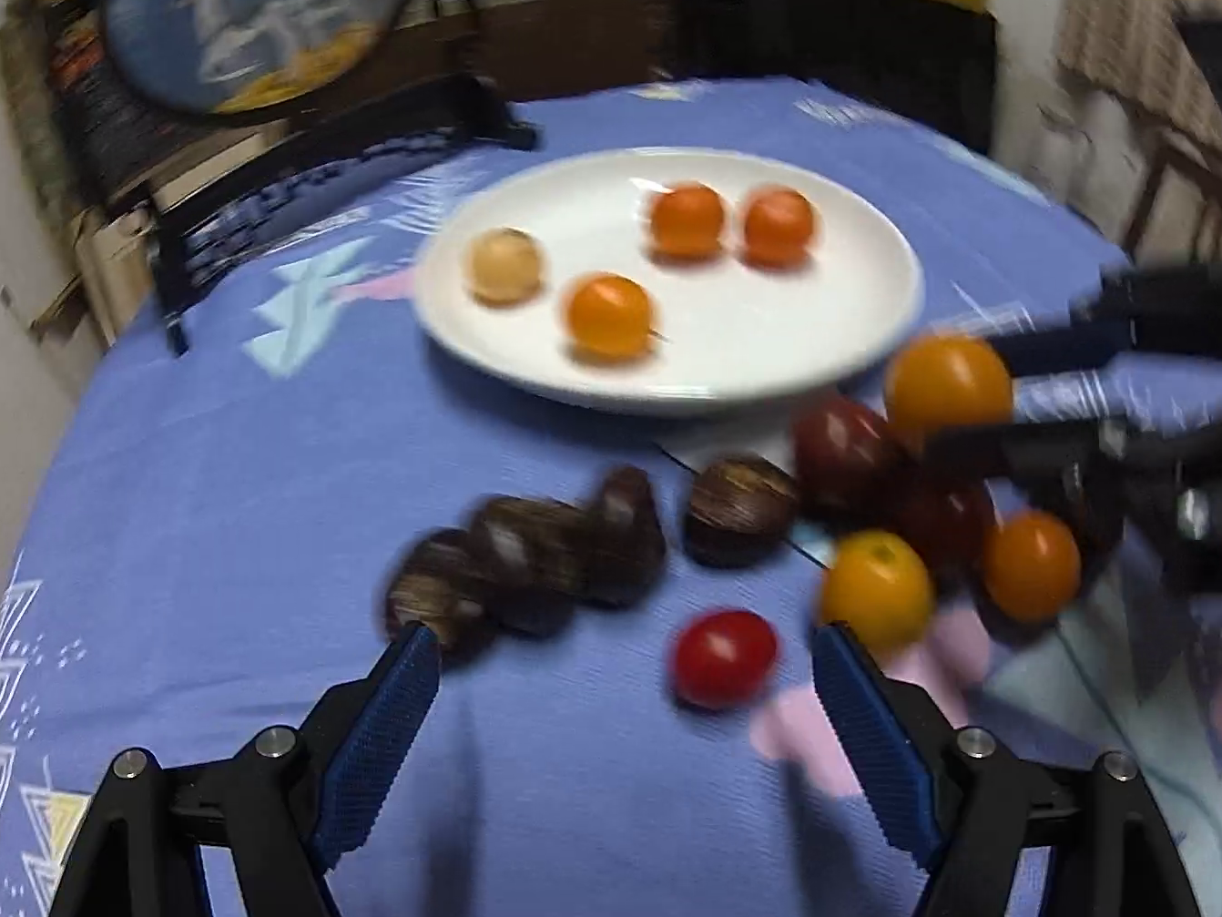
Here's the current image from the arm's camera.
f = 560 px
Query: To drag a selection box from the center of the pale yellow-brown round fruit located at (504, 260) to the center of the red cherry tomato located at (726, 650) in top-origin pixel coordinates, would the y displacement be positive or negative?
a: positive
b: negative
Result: a
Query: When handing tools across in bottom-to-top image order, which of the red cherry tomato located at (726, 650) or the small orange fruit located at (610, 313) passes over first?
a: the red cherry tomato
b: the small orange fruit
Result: a
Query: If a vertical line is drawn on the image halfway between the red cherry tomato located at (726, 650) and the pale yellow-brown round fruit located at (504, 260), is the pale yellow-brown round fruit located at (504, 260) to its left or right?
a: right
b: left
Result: b
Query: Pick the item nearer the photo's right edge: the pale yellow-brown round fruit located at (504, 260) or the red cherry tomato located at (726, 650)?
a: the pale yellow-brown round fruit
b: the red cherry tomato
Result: b
